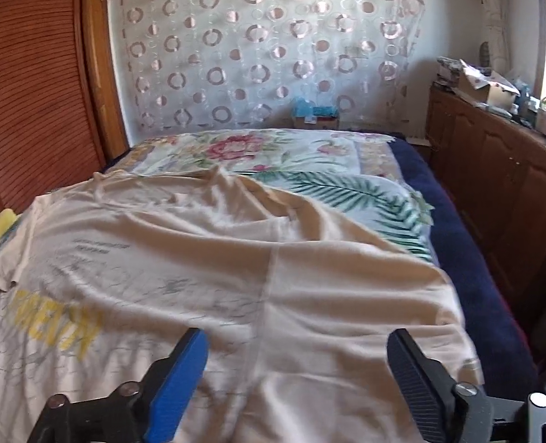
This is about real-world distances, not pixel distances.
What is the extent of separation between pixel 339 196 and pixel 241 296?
0.163 meters

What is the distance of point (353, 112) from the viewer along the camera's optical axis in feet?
6.231

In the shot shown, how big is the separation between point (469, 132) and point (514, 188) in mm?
513

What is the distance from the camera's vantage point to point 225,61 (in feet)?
5.933

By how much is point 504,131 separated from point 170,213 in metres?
1.402

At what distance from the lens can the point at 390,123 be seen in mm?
1887

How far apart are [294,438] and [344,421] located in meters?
0.029

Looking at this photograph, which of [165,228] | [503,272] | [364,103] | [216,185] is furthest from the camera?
[364,103]

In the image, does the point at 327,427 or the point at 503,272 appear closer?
the point at 327,427

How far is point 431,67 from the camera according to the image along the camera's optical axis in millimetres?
1598

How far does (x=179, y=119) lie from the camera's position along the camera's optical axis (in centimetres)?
208.9

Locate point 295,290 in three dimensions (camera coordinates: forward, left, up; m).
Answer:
(0.198, -0.016, -0.050)

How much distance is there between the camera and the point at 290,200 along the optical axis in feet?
0.940

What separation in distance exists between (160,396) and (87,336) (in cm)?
17.1

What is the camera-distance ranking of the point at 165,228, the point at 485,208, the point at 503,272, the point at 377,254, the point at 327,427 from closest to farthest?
the point at 327,427 → the point at 377,254 → the point at 165,228 → the point at 503,272 → the point at 485,208

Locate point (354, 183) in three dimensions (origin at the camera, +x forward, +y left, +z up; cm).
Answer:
(32.8, -9.7, 4.8)

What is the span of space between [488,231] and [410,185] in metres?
0.655

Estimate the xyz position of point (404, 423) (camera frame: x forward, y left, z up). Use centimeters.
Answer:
(11.0, -6.9, -10.7)

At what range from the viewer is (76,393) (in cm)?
13.8

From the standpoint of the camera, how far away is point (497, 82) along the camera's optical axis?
1.059m

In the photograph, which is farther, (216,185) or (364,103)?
(364,103)

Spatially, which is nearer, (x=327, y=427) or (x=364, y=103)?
(x=327, y=427)

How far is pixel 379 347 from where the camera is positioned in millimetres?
151
